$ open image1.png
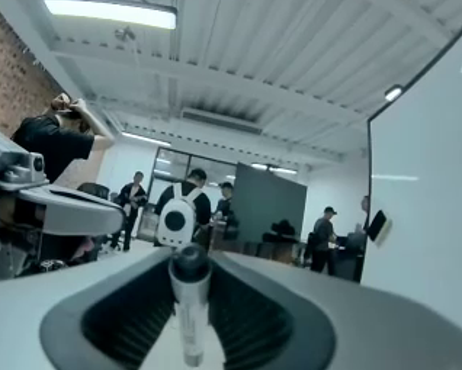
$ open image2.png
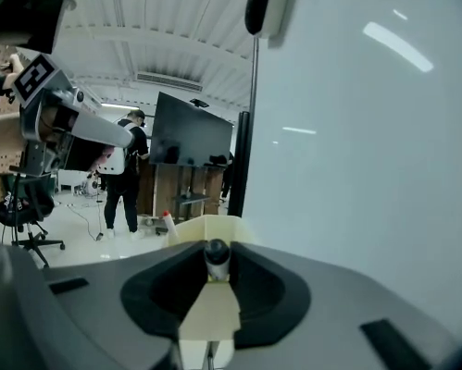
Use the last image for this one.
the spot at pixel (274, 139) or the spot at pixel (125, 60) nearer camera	The spot at pixel (274, 139)
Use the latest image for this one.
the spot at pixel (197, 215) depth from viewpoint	2.18 meters
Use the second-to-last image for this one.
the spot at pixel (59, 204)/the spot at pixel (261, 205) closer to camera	The spot at pixel (59, 204)
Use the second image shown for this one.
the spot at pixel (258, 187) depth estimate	0.17 meters
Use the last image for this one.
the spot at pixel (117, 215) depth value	1.96 meters
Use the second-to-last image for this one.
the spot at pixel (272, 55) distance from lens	2.21 meters
